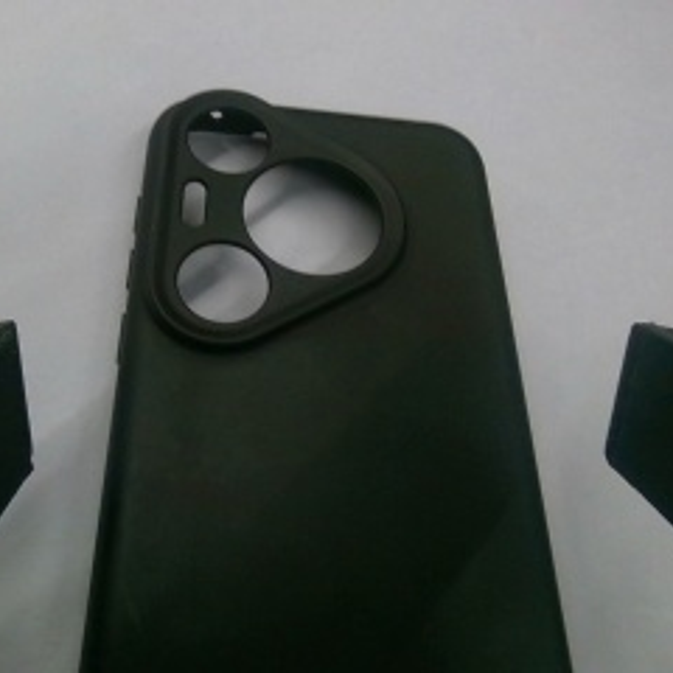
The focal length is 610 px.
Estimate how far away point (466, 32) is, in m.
0.177
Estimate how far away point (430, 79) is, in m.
0.167
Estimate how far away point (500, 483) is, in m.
0.109
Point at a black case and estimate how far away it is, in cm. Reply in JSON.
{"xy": [323, 542], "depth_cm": 10.1}
